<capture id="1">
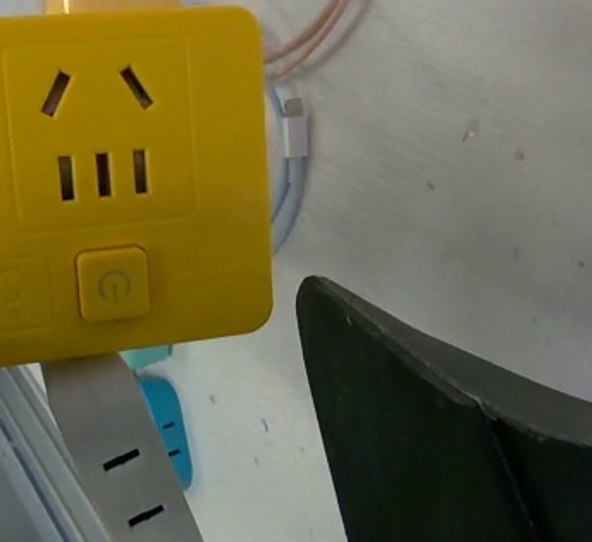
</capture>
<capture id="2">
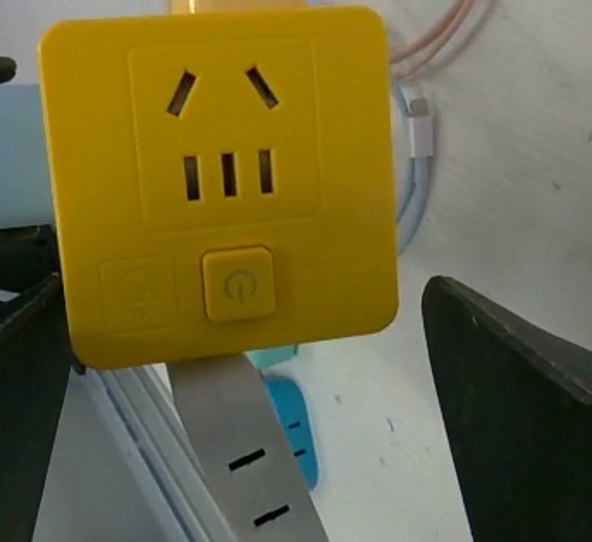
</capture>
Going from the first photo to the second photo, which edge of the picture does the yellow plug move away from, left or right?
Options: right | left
left
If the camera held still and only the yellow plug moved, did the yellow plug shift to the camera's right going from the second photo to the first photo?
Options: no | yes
no
